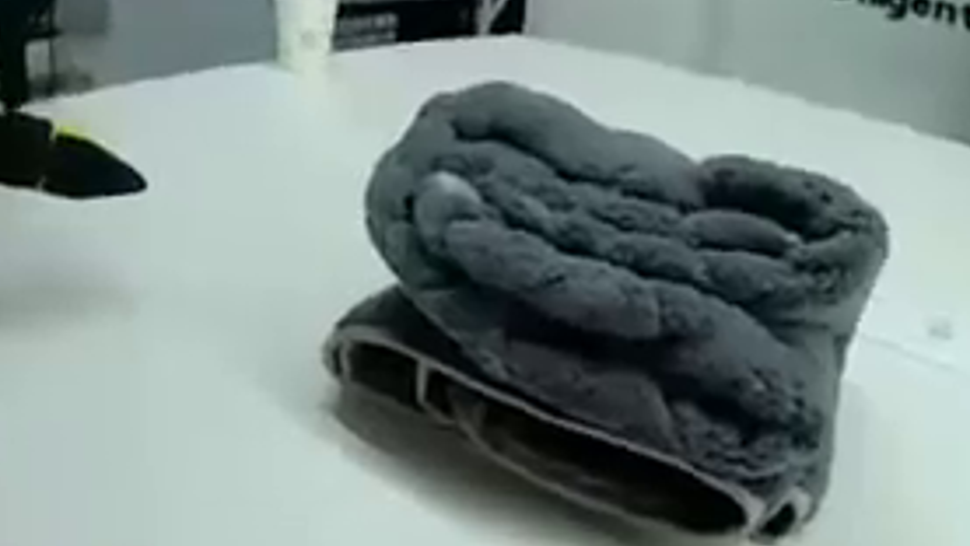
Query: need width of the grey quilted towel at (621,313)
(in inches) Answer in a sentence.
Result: The physical width of the grey quilted towel at (621,313) comes out to 5.1 inches.
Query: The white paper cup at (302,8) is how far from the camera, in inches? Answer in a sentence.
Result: From where the picture was taken, the white paper cup at (302,8) is about 27.5 inches away.
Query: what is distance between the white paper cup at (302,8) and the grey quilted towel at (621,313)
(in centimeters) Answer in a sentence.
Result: Measured point to point, the white paper cup at (302,8) and the grey quilted towel at (621,313) are 64.2 centimeters apart.
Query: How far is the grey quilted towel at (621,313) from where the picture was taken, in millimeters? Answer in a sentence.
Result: The camera is separated from the grey quilted towel at (621,313) by 182 millimeters.
